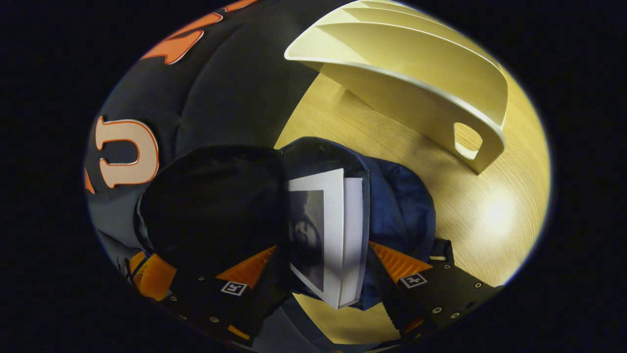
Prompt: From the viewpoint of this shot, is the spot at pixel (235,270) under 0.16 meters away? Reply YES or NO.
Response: YES

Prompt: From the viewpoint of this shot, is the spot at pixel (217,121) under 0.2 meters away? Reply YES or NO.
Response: NO

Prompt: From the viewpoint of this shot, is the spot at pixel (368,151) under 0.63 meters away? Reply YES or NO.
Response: YES

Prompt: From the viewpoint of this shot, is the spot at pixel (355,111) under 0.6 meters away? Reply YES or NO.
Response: YES

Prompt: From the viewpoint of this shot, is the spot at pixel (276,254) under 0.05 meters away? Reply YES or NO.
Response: NO

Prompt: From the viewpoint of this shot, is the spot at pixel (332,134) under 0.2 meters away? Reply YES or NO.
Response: NO

